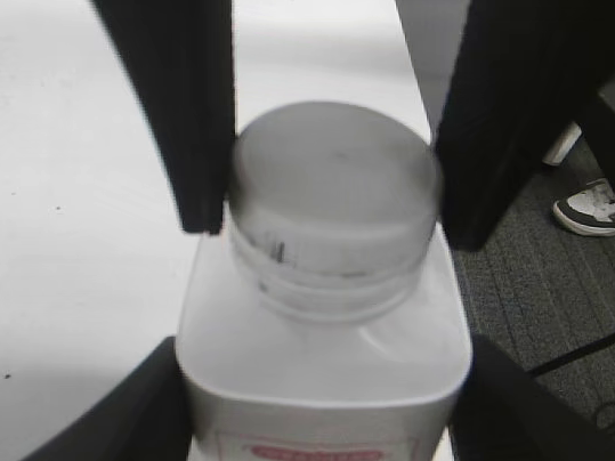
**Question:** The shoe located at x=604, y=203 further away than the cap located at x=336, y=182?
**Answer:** yep

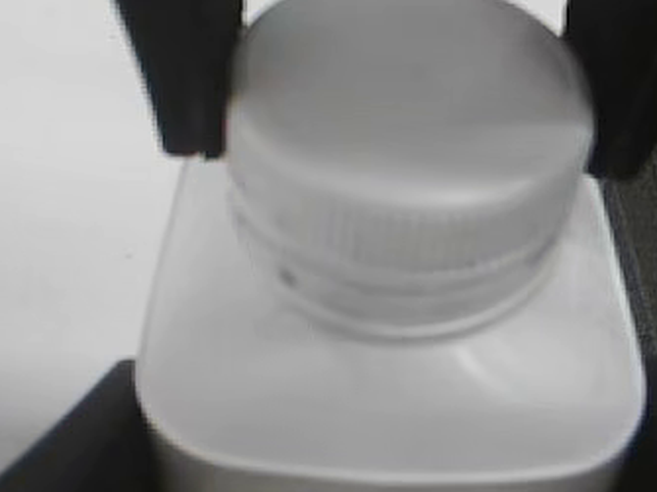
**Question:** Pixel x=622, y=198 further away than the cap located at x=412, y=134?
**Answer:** yep

